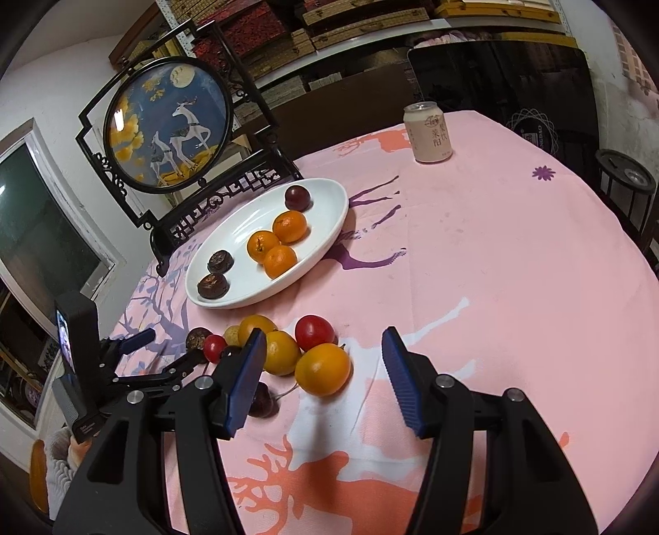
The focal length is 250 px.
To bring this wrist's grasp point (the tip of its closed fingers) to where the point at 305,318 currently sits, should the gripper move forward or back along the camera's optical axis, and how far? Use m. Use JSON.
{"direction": "forward", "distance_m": 0.072}

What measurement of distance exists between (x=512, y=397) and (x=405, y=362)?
0.046 meters

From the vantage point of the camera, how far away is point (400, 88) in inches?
33.51

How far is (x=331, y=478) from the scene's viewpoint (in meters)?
0.123

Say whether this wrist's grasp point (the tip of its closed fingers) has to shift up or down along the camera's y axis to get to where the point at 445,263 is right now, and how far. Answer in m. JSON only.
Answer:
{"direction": "up", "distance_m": 0.041}

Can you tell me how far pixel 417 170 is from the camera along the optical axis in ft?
1.126

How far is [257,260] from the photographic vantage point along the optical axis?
300mm

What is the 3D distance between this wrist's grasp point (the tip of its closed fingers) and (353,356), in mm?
69

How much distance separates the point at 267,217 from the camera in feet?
1.359

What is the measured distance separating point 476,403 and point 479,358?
0.089 m

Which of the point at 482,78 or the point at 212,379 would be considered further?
the point at 482,78

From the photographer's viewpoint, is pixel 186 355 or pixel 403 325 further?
pixel 186 355

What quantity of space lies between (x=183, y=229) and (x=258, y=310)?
0.399 m

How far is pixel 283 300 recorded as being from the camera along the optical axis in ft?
0.871

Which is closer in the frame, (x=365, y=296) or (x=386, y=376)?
(x=386, y=376)

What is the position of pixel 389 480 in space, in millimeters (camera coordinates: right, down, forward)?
(38, 128, 110)

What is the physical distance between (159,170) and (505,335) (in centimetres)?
62.4

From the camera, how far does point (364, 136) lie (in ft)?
1.813

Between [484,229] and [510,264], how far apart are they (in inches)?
2.09

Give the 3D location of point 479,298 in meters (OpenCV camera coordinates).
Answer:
(0.118, 0.023, 0.170)

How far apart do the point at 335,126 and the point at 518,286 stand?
110.5cm

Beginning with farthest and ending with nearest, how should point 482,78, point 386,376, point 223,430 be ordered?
point 482,78, point 386,376, point 223,430

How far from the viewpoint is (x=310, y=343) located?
0.189 m

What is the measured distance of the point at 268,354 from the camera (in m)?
0.186

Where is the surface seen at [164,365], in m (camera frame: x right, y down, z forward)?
(-0.214, 0.128, 0.267)

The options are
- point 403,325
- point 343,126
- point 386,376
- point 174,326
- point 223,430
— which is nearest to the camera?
point 223,430

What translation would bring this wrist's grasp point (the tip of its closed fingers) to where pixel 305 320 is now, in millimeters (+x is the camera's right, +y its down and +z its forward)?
(-17, 5, 70)
